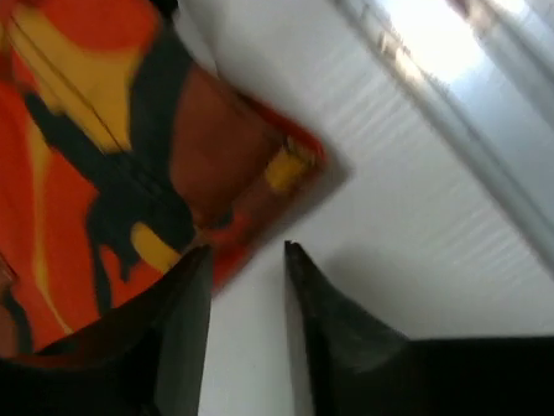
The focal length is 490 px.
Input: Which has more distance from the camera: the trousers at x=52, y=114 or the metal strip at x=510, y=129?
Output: trousers
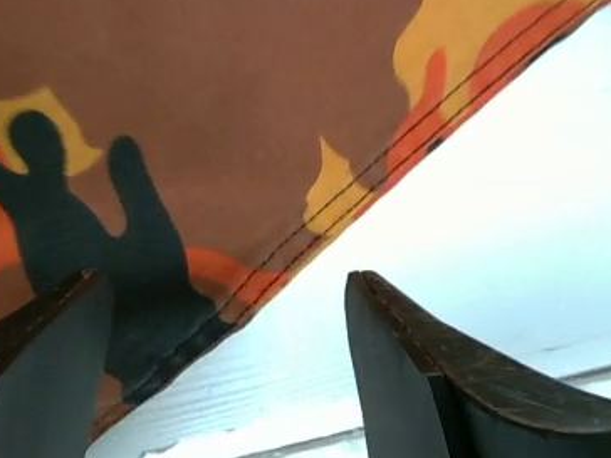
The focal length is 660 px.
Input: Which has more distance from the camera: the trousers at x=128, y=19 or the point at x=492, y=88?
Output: point at x=492, y=88
